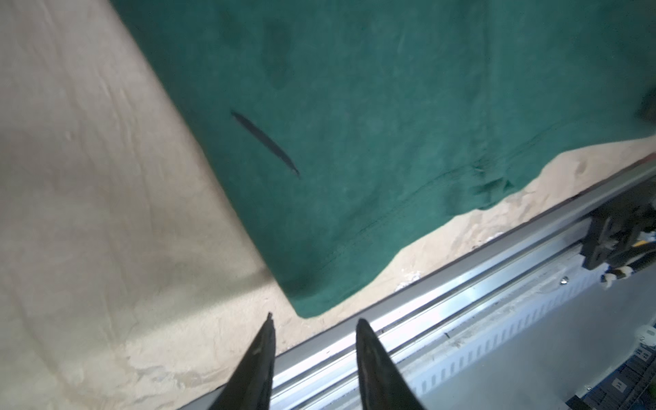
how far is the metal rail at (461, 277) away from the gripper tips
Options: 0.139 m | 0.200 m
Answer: 0.139 m
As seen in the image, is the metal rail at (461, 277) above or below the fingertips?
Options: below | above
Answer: above
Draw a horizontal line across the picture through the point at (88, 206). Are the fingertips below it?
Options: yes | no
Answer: yes
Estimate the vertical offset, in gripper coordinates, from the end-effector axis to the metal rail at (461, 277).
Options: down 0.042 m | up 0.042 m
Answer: down 0.042 m
